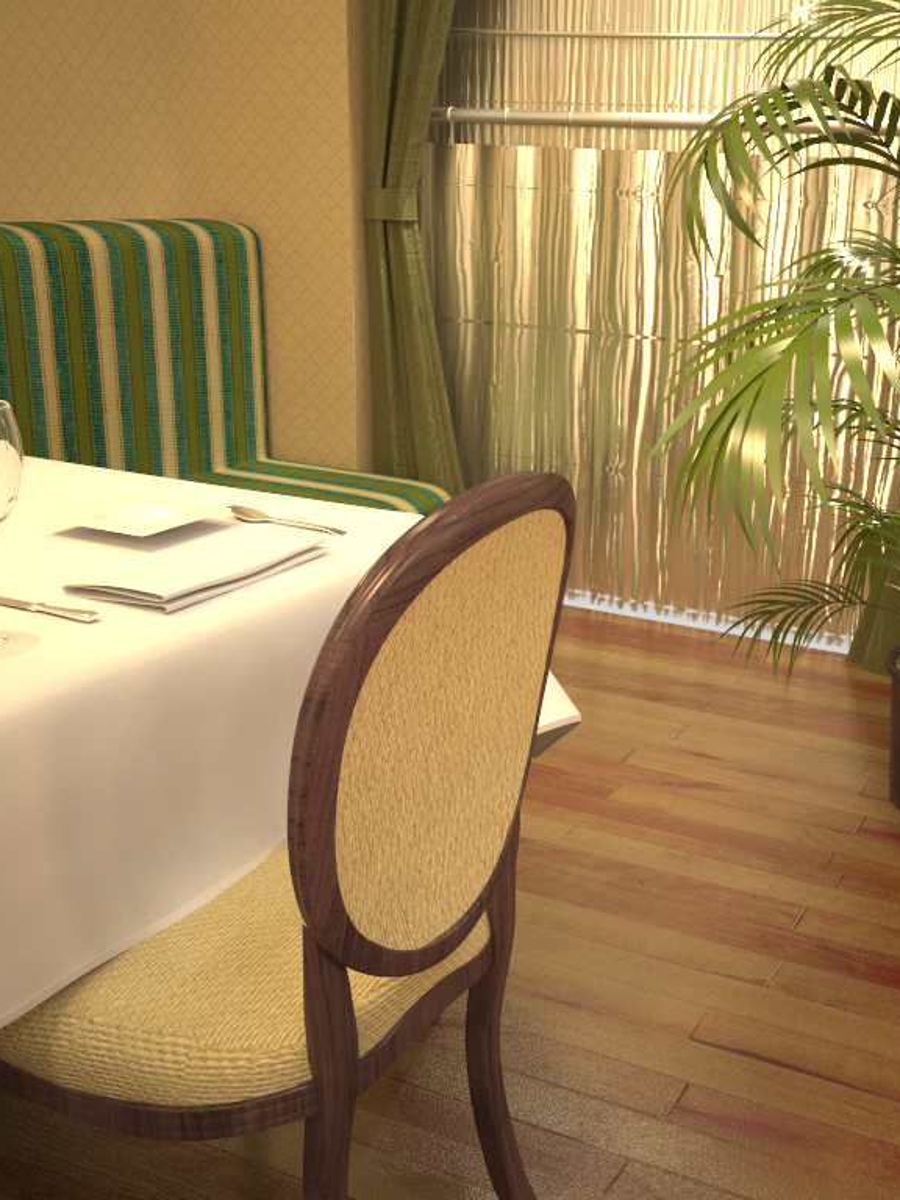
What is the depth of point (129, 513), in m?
1.709
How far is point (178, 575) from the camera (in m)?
1.547
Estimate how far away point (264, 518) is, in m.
1.763
